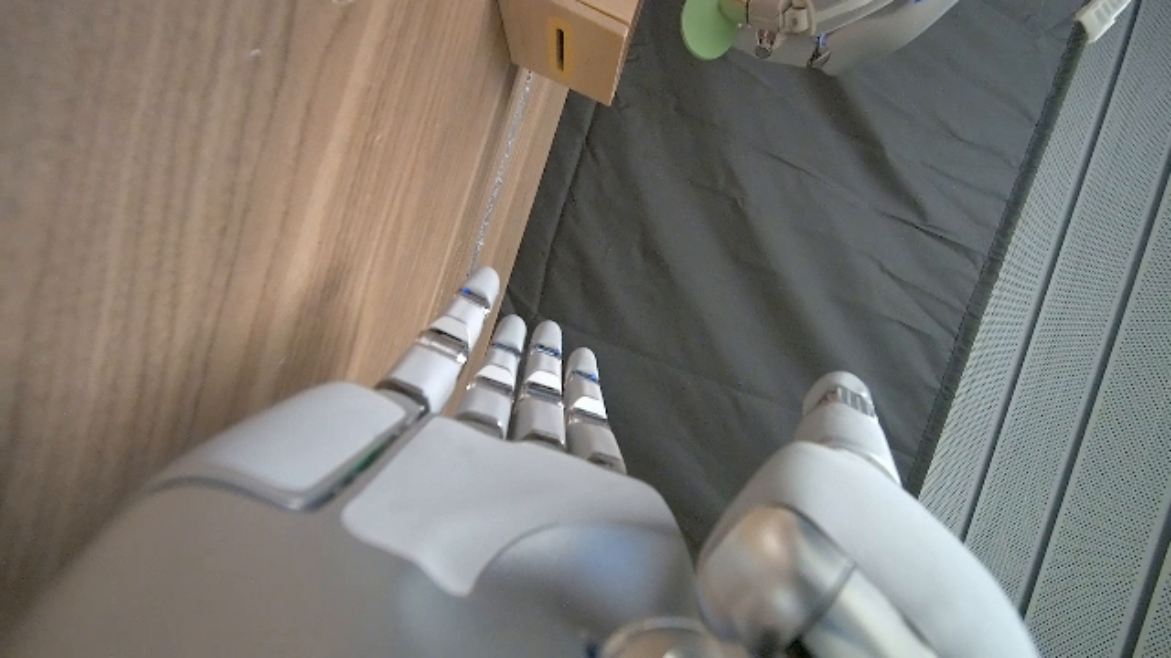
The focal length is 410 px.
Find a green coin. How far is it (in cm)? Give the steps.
Pixel: (709, 30)
Endpoints: (683, 30), (736, 30)
Span in pixels = 736 - 683 = 53 px
True span ~ 4.0 cm
Depth = focal length * true span / span in pixels = 410 * 4.0 / 53 = 30.9 cm
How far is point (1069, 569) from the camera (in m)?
1.10
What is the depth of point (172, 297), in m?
0.12
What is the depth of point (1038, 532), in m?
1.14
